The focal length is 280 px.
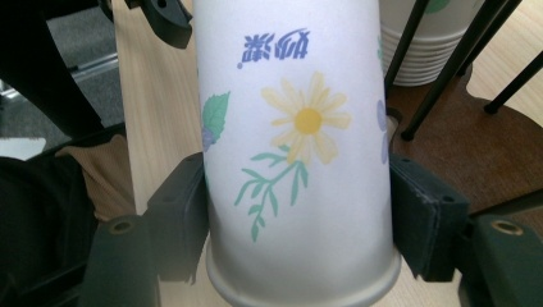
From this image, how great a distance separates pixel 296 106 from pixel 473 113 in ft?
0.659

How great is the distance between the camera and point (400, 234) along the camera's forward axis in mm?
73

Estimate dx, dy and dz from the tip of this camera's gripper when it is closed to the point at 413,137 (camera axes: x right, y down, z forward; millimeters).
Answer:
(89, -17, 79)

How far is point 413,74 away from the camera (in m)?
0.203

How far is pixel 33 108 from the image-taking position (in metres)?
1.158

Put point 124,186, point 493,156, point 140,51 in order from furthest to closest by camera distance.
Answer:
point 124,186, point 140,51, point 493,156

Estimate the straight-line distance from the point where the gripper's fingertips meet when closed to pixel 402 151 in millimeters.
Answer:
114

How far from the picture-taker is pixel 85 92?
115.9 centimetres

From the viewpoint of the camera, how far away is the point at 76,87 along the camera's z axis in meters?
0.426

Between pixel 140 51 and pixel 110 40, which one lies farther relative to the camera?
pixel 110 40

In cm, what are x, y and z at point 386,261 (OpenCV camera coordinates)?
(2.7, 2.6, 6.6)

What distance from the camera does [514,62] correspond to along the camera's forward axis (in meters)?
0.228

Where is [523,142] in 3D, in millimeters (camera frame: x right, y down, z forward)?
(168, -7, 184)

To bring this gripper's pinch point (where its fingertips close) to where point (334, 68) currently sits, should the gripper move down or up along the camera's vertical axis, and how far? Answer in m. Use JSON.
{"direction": "up", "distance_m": 0.024}

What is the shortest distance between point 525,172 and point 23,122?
4.978 feet

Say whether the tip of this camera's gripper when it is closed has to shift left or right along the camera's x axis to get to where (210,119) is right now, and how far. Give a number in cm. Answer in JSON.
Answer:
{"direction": "left", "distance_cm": 2.3}

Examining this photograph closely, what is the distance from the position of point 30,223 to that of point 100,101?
1039 millimetres

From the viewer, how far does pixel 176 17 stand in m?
0.092

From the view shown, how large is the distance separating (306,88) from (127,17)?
1.101ft

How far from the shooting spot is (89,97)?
1144 millimetres

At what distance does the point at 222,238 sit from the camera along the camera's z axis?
66 millimetres

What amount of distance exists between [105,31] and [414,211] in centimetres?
161.6

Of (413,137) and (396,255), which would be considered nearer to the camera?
(396,255)

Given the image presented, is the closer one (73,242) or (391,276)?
(391,276)

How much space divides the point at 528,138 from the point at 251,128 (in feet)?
0.714

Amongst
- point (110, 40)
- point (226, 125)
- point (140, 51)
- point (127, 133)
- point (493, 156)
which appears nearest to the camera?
point (226, 125)

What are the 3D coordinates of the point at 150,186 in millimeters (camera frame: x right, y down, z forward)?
(-91, 25, 210)
